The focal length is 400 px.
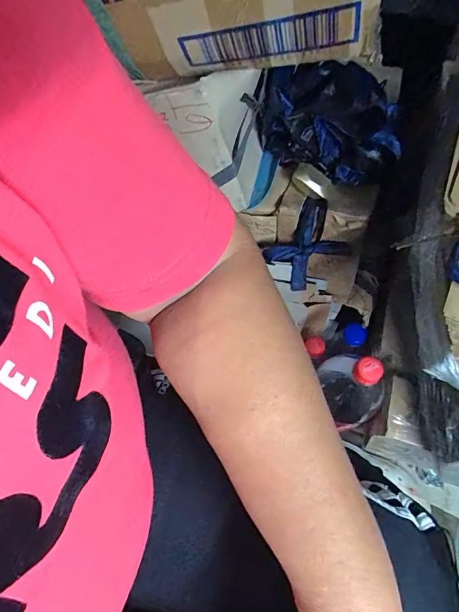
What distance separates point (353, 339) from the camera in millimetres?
588

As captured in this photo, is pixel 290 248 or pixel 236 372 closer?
pixel 236 372

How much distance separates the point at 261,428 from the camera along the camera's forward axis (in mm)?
196

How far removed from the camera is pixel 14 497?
0.130 m

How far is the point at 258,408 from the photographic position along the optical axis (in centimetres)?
19.8

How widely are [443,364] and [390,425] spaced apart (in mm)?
226

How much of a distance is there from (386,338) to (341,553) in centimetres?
42.9

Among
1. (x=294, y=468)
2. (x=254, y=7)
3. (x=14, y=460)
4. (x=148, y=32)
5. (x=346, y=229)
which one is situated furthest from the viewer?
(x=346, y=229)

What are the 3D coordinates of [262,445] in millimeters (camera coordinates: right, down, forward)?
(16, 68, 194)

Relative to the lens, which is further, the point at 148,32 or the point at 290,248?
the point at 290,248

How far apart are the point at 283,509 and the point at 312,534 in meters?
0.017

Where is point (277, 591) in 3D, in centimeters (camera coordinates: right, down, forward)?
(3.0, 18.0, 25.1)

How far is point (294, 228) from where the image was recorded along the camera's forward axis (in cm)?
49.3

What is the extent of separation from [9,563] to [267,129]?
48.6 centimetres

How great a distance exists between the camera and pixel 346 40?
35.2 centimetres

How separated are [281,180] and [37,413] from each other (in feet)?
1.518

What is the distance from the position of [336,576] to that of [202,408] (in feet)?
0.326

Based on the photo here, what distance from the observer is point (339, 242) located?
1.603ft

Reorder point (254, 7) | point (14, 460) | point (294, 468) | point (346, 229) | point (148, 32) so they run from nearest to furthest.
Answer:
point (14, 460) < point (294, 468) < point (254, 7) < point (148, 32) < point (346, 229)

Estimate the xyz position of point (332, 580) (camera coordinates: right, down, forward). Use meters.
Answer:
(0.046, 0.122, 0.177)

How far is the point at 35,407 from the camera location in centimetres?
13.4

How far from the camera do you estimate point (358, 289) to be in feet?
1.896

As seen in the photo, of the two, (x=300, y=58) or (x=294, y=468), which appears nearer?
(x=294, y=468)
